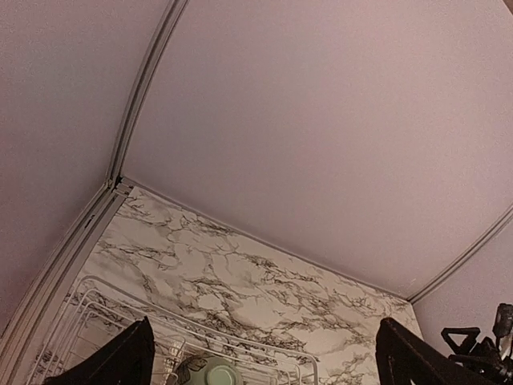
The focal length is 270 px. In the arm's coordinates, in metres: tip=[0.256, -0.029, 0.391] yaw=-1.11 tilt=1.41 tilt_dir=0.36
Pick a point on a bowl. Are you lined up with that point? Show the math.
Bowl: at (210, 374)
Going straight down, the gripper lands: below the picture
Gap right in the picture ≈ 0.092 m
Gap up in the picture ≈ 0.079 m
Picture right, in the arm's axes = (cos(yaw), sin(yaw)) = (cos(-1.11), sin(-1.11)) = (0.445, -0.896)
Picture up, in the arm's axes = (-sin(yaw), cos(yaw)) = (0.896, 0.445)
Move = gap right * picture right + gap up * picture up = 0.092 * (0.445, -0.896) + 0.079 * (0.896, 0.445) = (0.112, -0.047) m
Target = tip + move = (0.256, -0.029) + (0.112, -0.047) = (0.368, -0.076) m
Length of the move = sqrt(0.112^2 + (-0.047)^2) = 0.121 m
Lined up (within 0.02 m)? 0.121 >= 0.02, so no
